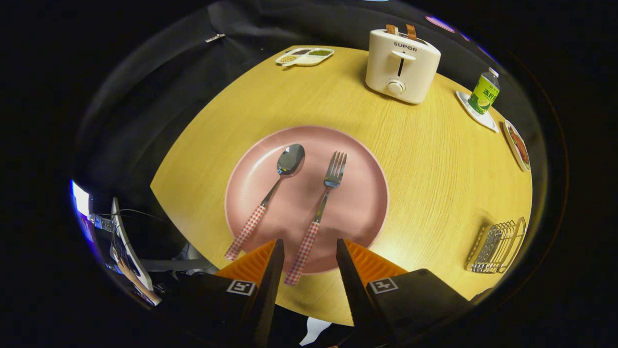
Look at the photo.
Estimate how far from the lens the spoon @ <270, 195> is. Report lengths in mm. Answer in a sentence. The spoon @ <270, 195> lies at roughly 201 millimetres from the camera.
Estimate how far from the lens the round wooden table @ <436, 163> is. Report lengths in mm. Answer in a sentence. The round wooden table @ <436, 163> lies at roughly 194 millimetres from the camera.
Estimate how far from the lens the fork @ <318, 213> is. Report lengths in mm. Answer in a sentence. The fork @ <318, 213> lies at roughly 186 millimetres from the camera.
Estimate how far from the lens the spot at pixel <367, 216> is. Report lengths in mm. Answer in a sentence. The spot at pixel <367, 216> lies at roughly 177 millimetres from the camera.
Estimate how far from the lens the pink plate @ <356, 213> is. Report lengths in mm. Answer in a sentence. The pink plate @ <356, 213> lies at roughly 184 millimetres from the camera.
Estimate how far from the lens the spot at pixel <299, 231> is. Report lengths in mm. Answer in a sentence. The spot at pixel <299, 231> lies at roughly 188 millimetres from the camera.
